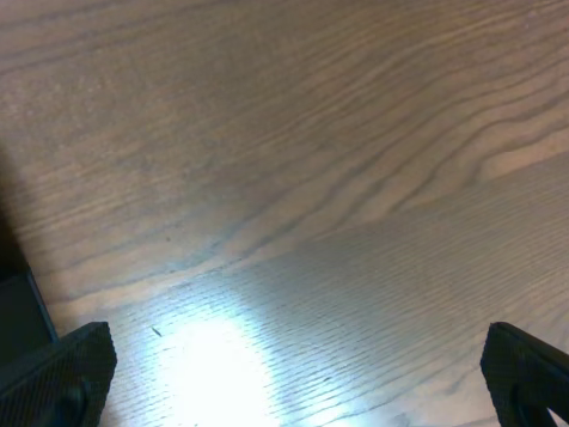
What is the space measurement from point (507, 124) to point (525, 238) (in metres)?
0.100

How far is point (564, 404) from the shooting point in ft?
0.220

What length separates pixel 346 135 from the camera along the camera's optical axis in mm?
306

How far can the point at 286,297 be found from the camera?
0.324 m

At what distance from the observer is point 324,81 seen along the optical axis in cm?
29.9

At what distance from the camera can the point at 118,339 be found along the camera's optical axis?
0.321 meters

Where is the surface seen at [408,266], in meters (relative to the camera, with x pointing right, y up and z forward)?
(0.105, -0.045, 0.326)

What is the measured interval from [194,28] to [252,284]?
0.202 meters

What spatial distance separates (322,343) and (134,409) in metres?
0.169

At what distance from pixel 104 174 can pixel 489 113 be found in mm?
309

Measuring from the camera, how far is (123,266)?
1.023ft

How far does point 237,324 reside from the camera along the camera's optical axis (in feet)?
1.066

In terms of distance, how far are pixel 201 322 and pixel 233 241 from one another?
0.074m

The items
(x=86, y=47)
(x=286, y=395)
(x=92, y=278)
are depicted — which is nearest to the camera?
(x=86, y=47)

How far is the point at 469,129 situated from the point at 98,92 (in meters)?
0.290

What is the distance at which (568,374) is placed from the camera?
0.218 ft

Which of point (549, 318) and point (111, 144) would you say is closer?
point (111, 144)

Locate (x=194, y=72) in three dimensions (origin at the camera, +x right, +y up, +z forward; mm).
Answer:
(-68, 106, 292)

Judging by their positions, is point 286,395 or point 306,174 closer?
point 306,174

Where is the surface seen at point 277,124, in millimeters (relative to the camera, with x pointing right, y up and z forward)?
(-5, 69, 302)

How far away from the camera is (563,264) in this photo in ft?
1.101

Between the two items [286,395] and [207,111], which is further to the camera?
[286,395]

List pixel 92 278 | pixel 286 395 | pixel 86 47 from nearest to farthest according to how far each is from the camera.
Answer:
pixel 86 47 → pixel 92 278 → pixel 286 395
